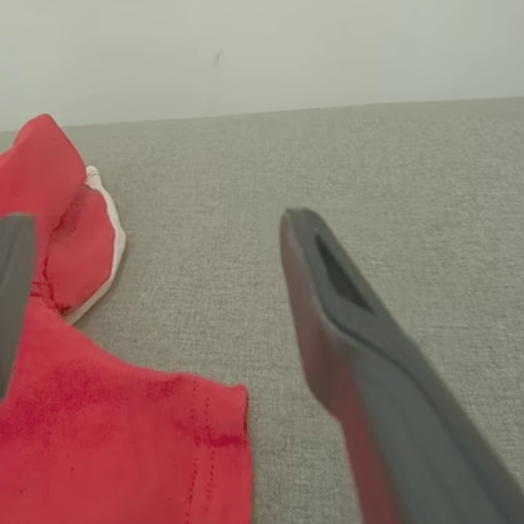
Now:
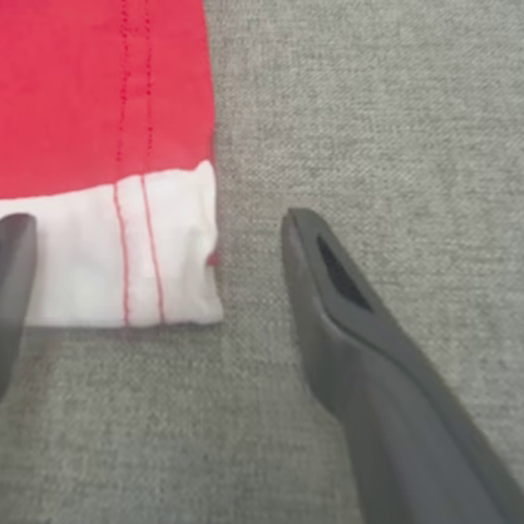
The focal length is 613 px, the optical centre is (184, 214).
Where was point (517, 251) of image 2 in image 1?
out of view
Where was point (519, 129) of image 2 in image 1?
out of view
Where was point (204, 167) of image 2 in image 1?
hidden
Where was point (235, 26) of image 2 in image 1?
hidden
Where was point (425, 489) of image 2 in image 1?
on the gripper
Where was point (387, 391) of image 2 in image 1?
on the gripper
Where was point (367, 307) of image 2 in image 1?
on the gripper
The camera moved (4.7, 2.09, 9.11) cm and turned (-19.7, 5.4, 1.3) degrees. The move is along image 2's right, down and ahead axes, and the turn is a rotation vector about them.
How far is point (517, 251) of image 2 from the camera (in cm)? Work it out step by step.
In image 1: out of view, so can't triangulate
Depth: about 10.8 cm
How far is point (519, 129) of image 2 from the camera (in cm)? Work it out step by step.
In image 1: out of view, so can't triangulate
Depth: about 12.2 cm
